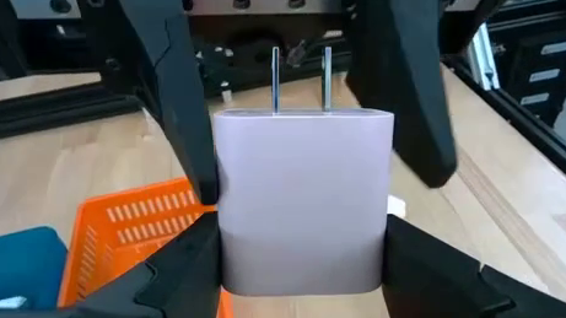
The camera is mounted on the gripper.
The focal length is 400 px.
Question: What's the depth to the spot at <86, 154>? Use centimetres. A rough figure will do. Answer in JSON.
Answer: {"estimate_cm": 47}

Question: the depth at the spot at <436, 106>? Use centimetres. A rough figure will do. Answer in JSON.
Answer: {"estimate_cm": 11}

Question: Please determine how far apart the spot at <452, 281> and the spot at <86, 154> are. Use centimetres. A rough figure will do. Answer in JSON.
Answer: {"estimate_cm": 48}

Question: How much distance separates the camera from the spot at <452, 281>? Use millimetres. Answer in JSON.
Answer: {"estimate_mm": 69}

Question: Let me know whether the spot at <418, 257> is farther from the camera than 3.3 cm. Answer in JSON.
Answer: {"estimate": true}

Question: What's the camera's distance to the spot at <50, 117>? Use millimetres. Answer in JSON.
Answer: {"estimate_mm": 514}

